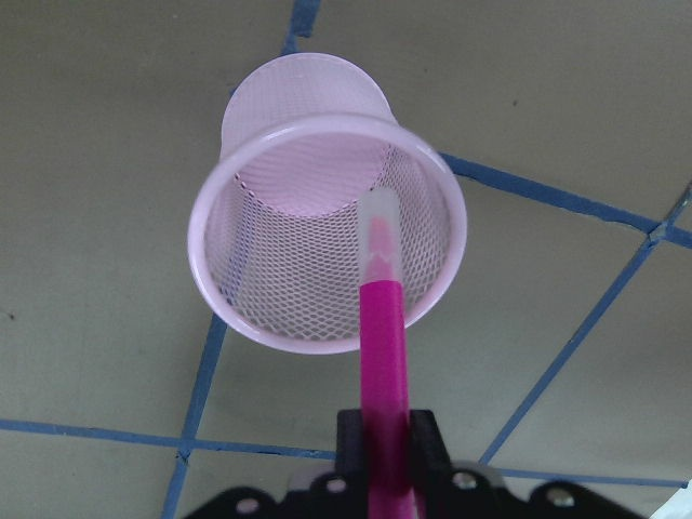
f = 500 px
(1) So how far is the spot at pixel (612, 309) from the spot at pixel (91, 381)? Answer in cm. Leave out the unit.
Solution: 34.0
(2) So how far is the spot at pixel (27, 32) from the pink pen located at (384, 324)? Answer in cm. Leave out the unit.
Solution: 18.4
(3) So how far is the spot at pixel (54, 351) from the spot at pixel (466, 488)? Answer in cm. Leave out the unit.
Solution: 26.8
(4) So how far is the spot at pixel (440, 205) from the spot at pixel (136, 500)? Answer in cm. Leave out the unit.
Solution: 35.2
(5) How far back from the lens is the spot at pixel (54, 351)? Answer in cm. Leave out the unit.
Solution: 29.3
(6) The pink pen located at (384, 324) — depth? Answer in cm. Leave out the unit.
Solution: 15.4
